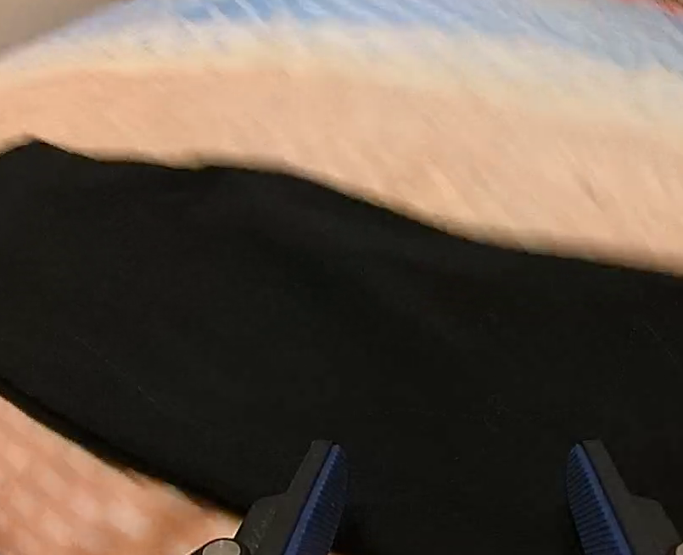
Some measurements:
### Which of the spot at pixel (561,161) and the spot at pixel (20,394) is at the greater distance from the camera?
spot at pixel (561,161)

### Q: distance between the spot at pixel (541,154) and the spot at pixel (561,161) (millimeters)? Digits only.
16

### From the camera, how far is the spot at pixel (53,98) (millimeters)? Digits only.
569

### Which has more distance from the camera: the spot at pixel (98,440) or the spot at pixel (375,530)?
spot at pixel (98,440)

